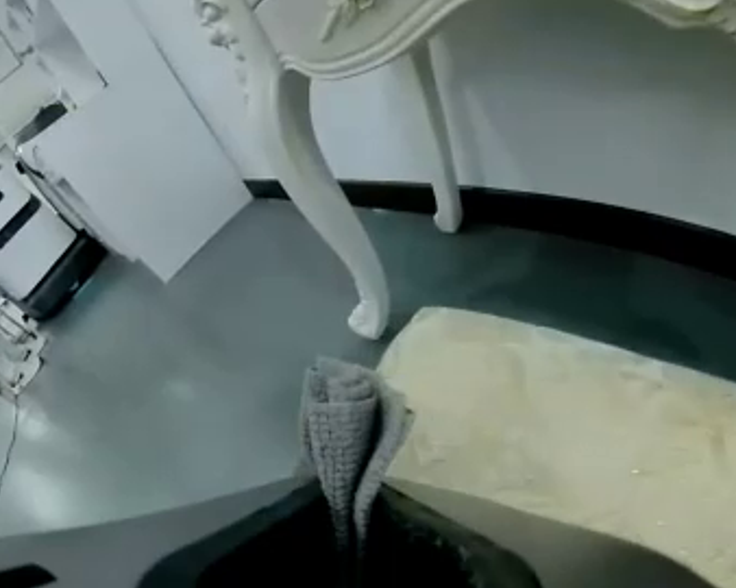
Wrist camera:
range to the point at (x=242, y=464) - 0.653 metres
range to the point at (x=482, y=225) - 0.839 metres
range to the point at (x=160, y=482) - 0.687 metres
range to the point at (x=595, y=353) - 0.130 metres
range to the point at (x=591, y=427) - 0.108 metres
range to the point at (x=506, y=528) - 0.068 metres
